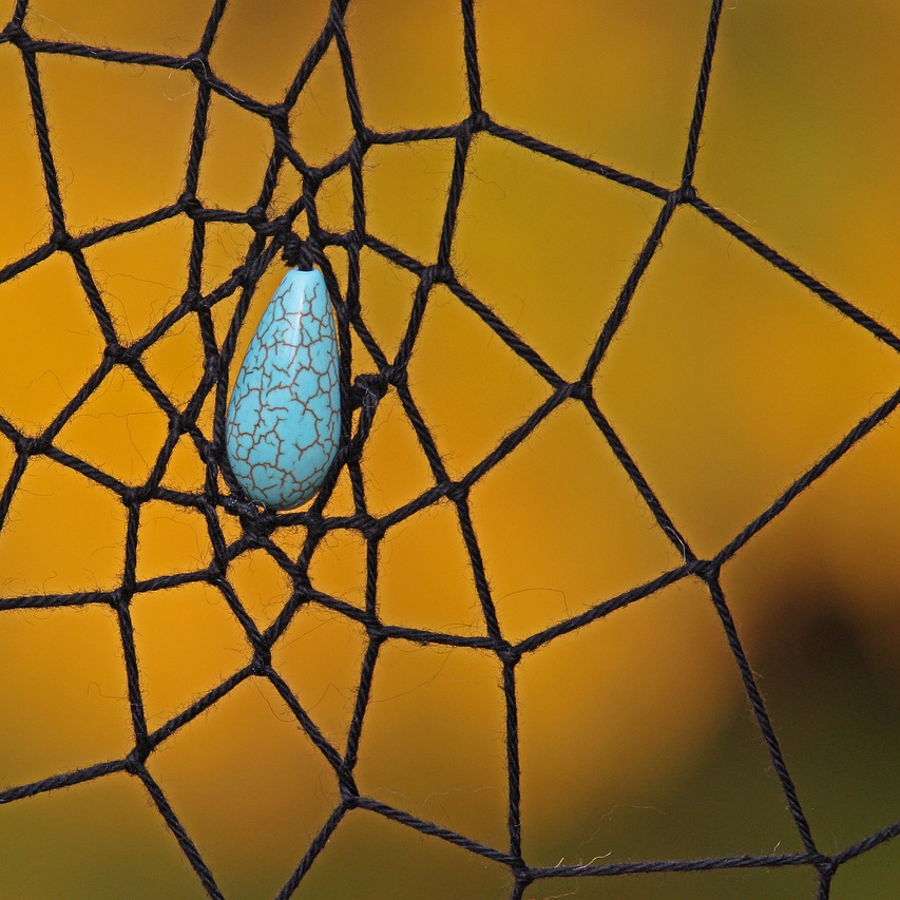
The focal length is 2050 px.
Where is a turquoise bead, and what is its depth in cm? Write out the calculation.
Pixel: (286, 396)
Opposite edges: (272, 506), (305, 272)
Size in pixels = sqrt((305 - 272)^2 + (506 - 272)^2) = 236 px
True size ≈ 2.7 cm
Depth = focal length * true size / size in pixels = 2050 * 2.7 / 236 = 23.5 cm
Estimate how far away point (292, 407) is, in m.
0.231
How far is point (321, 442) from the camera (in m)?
0.234
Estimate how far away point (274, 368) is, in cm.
23.1
